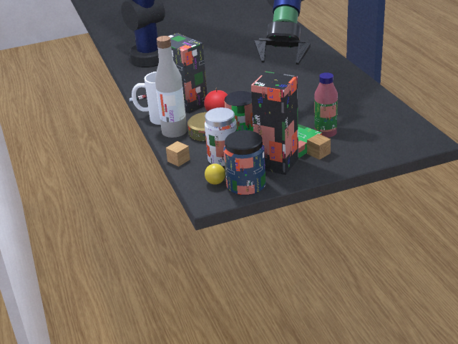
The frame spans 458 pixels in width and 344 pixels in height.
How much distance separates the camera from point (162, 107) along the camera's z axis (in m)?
1.60

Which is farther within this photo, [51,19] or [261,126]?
[51,19]

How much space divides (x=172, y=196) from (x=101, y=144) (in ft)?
2.01

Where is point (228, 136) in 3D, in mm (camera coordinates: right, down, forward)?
(-1, -70, 1399)

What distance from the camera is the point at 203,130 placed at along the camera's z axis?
62.53 inches

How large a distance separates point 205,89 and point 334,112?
13.62 inches

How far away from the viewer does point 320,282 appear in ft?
8.34

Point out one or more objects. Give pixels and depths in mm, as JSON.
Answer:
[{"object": "box", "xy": [277, 119], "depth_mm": 1407}, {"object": "ball", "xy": [215, 173], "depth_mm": 1431}]

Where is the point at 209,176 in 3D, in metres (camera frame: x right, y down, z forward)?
(-0.040, 0.009, 1.435)

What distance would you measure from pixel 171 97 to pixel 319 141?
0.34 m

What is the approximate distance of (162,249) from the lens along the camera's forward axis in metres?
2.76

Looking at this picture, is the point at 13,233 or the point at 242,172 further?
the point at 13,233

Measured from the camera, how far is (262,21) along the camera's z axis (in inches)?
87.16

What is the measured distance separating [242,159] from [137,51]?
751 mm

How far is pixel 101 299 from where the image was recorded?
2.54m

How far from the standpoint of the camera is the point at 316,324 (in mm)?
2372

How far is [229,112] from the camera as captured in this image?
1478mm

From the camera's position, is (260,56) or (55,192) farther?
(55,192)
